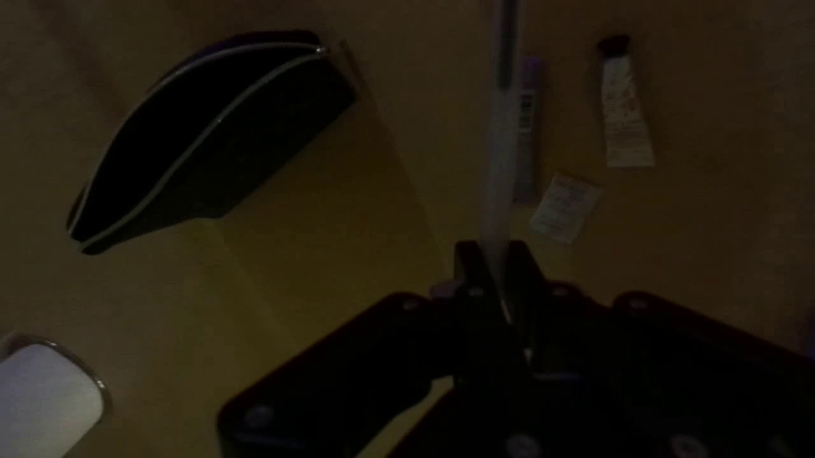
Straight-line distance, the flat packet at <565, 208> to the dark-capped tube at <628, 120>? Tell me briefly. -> About 6.7 cm, straight-line.
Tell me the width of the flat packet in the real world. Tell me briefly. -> 3.3 cm, roughly.
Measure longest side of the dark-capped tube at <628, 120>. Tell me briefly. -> 8.1 cm.
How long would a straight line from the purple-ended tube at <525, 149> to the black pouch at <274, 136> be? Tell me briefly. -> The distance is about 15.6 cm.
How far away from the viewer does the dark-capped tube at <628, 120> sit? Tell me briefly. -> Approximately 28.3 cm.
